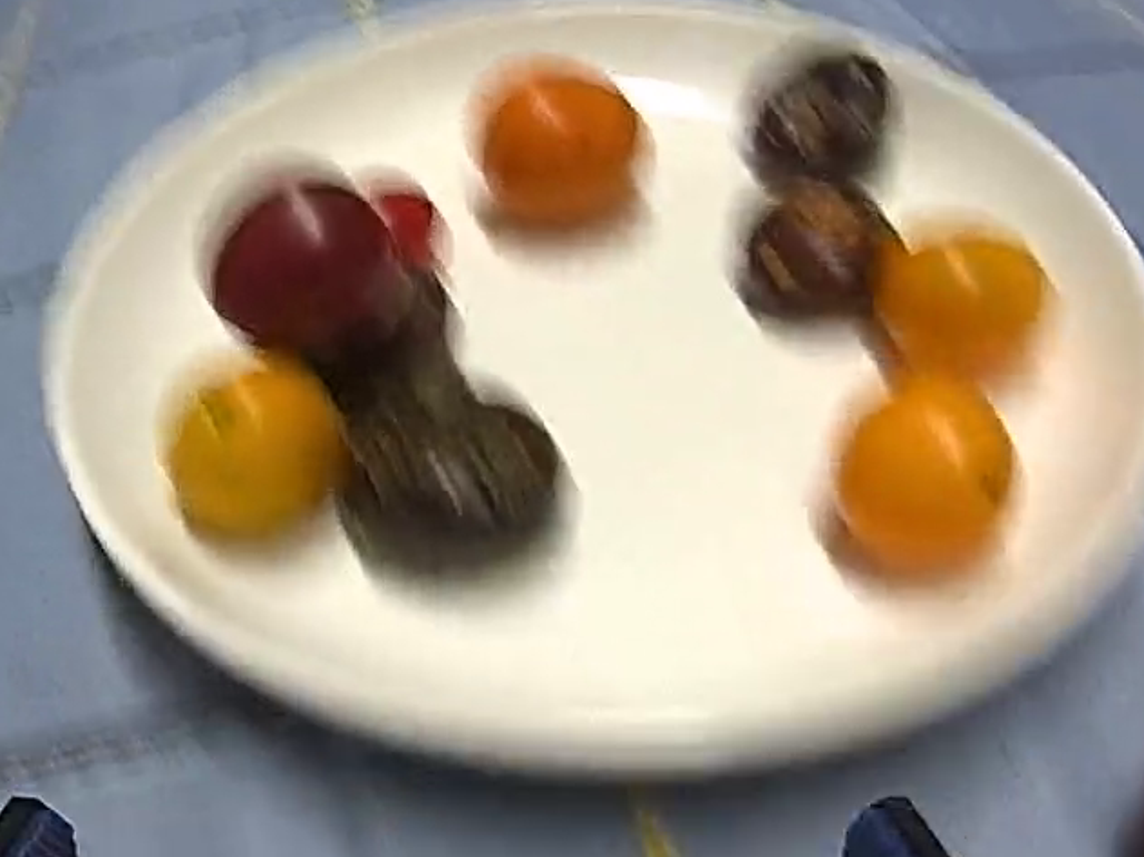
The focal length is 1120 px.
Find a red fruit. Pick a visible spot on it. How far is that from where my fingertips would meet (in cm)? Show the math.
Where the fingertips would meet: at (455, 813), depth ≈ 13.1 cm
Red fruit: at (305, 276), depth ≈ 21.2 cm
Forward = object depth - fingertip depth = 21.2 - 13.1 = 8.1 cm
Right of the fingertips ≈ -2.9 cm
Down from the fingertips ≈ -8.2 cm
Distance = √(forward² + right² + down²) = √(8.1² + (-2.9)² + (-8.2)²) = 11.9 cm
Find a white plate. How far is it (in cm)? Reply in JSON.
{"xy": [688, 627], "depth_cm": 20.9}
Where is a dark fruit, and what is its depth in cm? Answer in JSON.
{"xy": [809, 250], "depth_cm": 24.6}
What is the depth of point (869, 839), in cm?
10.7
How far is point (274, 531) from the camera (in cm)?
22.1
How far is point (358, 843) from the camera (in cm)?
19.6
